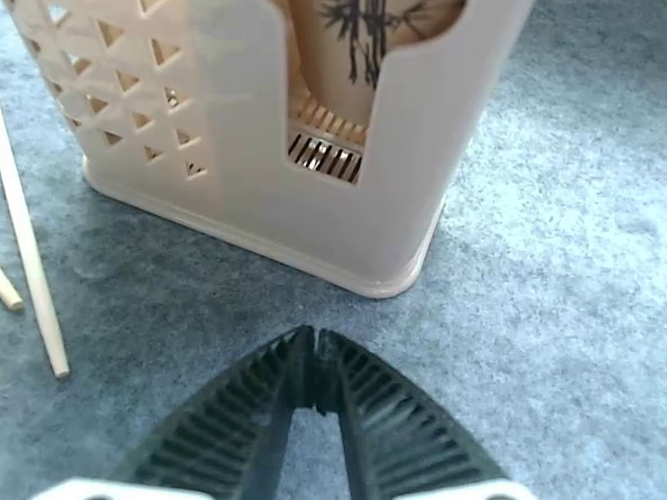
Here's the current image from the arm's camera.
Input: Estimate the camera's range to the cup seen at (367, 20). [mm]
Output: The cup seen at (367, 20) sits about 106 millimeters away.
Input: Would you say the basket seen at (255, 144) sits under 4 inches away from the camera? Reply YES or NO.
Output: NO
